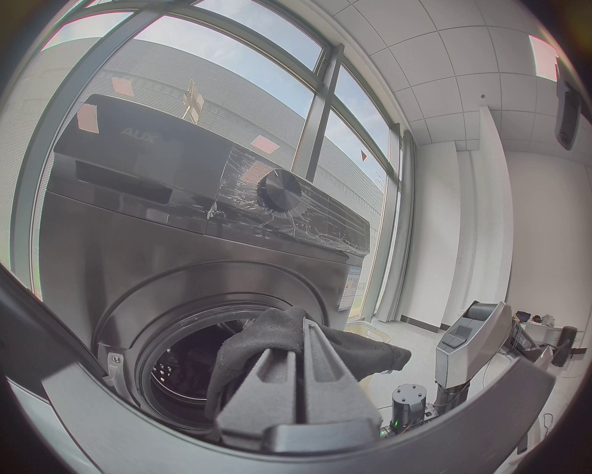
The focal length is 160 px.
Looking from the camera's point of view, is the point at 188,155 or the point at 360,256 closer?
the point at 188,155

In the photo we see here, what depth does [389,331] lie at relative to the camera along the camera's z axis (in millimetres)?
1561

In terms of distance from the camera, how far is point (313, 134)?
38.41 inches

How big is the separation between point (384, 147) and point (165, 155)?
8.314 feet

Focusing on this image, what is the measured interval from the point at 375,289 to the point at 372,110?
231.4 centimetres

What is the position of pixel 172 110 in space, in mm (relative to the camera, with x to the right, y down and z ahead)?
(-637, -644, 556)

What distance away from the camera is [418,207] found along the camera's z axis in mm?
2078

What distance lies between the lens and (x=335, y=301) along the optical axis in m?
0.340

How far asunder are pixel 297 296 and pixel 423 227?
2.553 m

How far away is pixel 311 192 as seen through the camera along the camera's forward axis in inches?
10.57

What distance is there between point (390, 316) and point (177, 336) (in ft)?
7.981

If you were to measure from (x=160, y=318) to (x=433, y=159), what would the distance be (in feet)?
10.895

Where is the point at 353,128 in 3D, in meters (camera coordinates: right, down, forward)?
(0.571, -1.059, 1.354)

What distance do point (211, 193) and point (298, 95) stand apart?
1359 millimetres

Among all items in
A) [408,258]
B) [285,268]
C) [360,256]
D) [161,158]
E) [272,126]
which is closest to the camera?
[161,158]

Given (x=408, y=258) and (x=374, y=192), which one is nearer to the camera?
(x=374, y=192)

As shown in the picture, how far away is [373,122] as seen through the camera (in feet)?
5.445

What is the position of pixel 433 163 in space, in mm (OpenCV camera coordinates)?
(2231, -1171, 1964)

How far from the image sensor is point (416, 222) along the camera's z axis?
206.5 cm

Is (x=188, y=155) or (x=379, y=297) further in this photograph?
(x=379, y=297)

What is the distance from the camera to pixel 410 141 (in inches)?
79.78

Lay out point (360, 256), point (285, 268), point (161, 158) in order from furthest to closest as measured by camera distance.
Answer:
point (360, 256), point (285, 268), point (161, 158)

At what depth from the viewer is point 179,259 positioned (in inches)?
6.07
